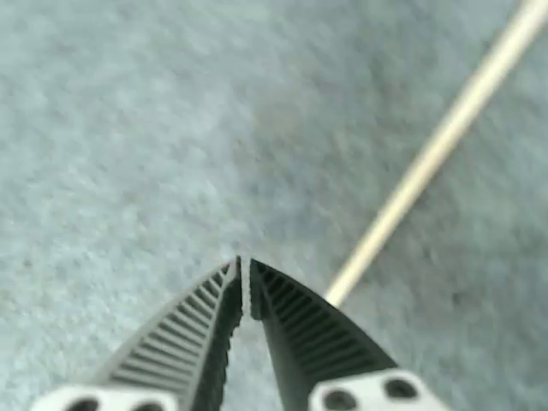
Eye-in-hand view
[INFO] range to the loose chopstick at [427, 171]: 146 millimetres
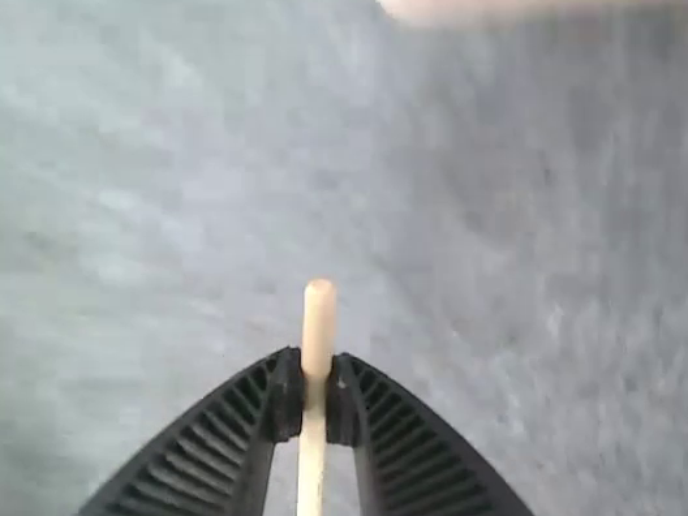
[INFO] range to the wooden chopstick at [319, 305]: 132 millimetres
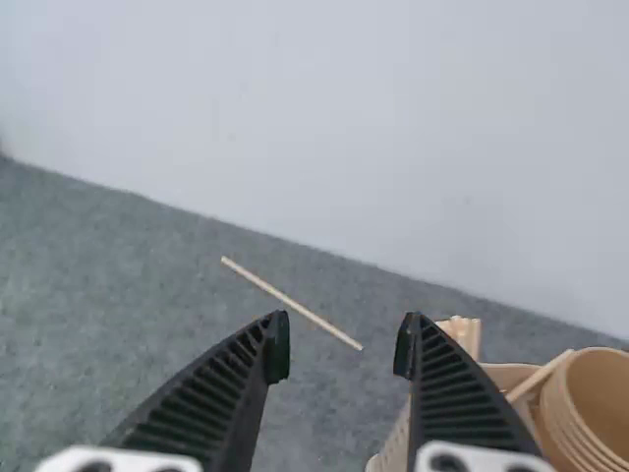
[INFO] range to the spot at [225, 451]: 75 millimetres
